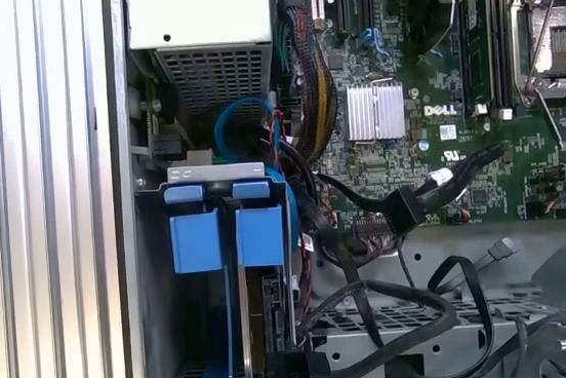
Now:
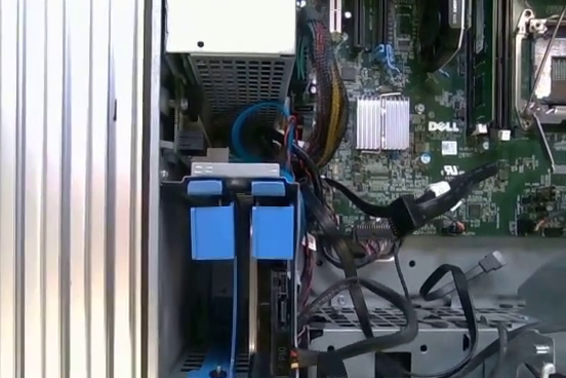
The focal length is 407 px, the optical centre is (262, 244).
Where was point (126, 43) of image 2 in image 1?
[101, 49]
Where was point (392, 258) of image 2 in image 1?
[395, 253]
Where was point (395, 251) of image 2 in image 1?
[398, 245]
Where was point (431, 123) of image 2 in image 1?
[426, 108]
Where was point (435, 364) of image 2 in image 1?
[449, 365]
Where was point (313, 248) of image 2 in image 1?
[310, 248]
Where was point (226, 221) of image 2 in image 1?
[209, 228]
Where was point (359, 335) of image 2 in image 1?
[365, 339]
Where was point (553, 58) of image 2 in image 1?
[552, 28]
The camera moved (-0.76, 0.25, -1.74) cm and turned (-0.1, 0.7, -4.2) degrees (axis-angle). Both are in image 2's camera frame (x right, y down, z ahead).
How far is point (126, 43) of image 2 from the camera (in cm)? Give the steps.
In image 1: (101, 49)
Lens distortion: small
Corrected for the turn = (101, 49) rotated by (0.1, -0.7, 4.2) degrees = (110, 36)
Parallax in x = 110 - 126 = -16 px
Pixels from centre = 110 - 262 = -152 px
Depth = (focal length * move right - pixels from centre * move ahead) / parallax = (407 * (-0.76) - (-152) * (-1.74)) / (-16) = (-309.32 - 264.48) / (-16) = -573.8 / (-16) = 35.9 cm
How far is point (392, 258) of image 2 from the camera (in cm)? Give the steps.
In image 1: (395, 253)
Lens distortion: small
Corrected for the turn = (395, 253) rotated by (0.1, -0.7, 4.2) degrees = (389, 262)
Parallax in y = 262 - 258 = 4 px, too small to triangulate
Depth ~ 35.4 cm
